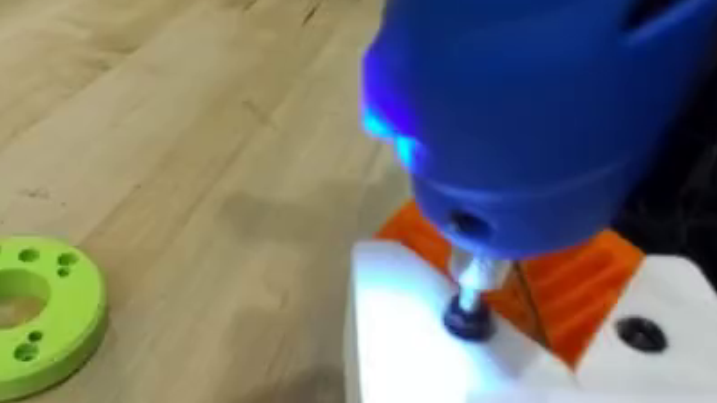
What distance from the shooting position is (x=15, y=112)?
0.44 meters

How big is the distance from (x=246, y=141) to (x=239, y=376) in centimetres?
19.9

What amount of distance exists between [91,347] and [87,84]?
0.25m

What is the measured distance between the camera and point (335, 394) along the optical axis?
0.32 m

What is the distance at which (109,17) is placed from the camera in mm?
576

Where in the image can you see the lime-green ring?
(2, 315)

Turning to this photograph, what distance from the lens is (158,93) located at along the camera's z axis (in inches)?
19.51

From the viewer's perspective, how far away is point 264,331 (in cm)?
34.0

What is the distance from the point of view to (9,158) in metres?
0.41

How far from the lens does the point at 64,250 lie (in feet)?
1.08

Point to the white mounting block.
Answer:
(510, 387)

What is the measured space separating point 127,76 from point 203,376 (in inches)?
11.25

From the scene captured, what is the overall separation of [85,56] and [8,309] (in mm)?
266

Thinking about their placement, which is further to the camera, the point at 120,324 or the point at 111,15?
the point at 111,15

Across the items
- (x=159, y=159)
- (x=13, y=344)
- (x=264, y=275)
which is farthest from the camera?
(x=159, y=159)

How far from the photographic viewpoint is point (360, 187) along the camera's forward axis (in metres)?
0.45

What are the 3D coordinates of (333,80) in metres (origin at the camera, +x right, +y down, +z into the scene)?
(-0.022, -0.105, 0.563)

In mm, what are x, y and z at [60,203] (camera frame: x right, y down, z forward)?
(-177, 1, 383)

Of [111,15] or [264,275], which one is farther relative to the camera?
[111,15]
